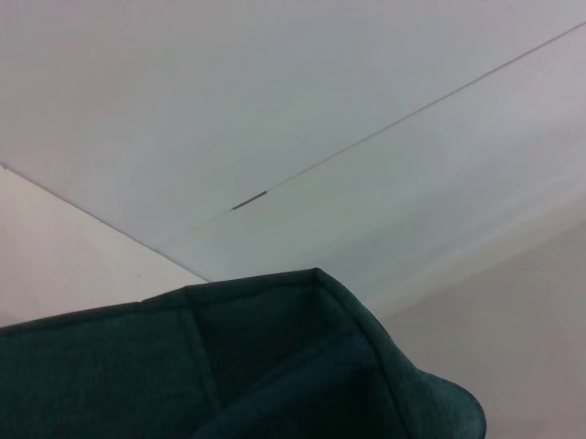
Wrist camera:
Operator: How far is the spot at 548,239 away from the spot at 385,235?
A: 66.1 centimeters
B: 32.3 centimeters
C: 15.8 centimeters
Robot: A
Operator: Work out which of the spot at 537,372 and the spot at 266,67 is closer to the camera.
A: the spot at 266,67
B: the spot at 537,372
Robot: A
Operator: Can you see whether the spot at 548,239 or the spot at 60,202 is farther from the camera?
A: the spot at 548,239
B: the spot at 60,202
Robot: A
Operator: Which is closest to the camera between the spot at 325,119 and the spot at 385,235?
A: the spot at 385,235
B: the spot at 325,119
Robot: B
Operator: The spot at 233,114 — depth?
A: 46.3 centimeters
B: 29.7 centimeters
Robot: A
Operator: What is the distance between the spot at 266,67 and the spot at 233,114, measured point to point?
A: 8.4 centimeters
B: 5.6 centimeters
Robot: B
